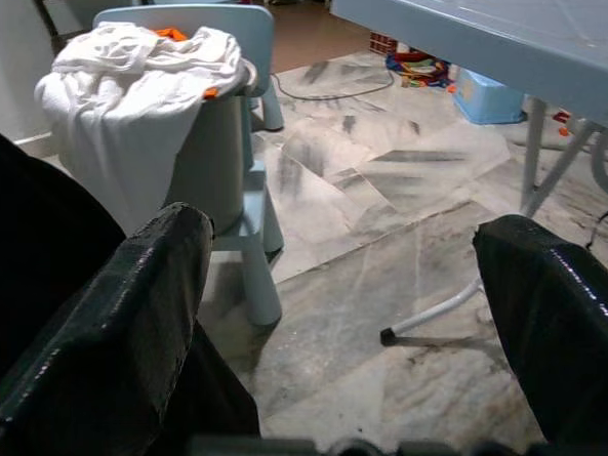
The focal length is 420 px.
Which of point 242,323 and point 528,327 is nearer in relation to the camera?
point 528,327

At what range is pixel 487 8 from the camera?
1.384ft

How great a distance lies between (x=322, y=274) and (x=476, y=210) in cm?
54.8

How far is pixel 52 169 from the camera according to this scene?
23.7cm

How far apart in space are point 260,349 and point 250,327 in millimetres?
67

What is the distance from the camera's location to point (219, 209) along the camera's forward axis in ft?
2.63

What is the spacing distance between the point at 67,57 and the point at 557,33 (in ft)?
2.14

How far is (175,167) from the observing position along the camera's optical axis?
69.0 cm

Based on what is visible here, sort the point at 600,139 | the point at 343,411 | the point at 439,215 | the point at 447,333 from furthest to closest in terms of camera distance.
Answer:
the point at 439,215 → the point at 447,333 → the point at 343,411 → the point at 600,139

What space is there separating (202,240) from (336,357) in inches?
35.31

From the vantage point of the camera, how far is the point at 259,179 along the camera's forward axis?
97.0 centimetres

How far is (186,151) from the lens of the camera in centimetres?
67.1

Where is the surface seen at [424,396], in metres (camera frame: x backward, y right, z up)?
(-0.869, 0.251, -0.349)

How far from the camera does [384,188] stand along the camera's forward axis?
1389 mm

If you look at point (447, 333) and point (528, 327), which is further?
point (447, 333)

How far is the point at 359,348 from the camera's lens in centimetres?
95.2

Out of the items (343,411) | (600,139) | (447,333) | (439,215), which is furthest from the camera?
(439,215)

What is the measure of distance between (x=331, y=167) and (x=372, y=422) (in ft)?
2.90

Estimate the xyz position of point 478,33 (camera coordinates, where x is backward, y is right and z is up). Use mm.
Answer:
(-383, 162, 181)

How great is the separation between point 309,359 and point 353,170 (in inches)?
29.27

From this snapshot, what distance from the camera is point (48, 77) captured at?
662 mm

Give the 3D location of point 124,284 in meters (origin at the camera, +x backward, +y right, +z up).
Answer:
(-0.065, -0.028, -0.009)

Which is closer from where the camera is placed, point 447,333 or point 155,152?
point 155,152
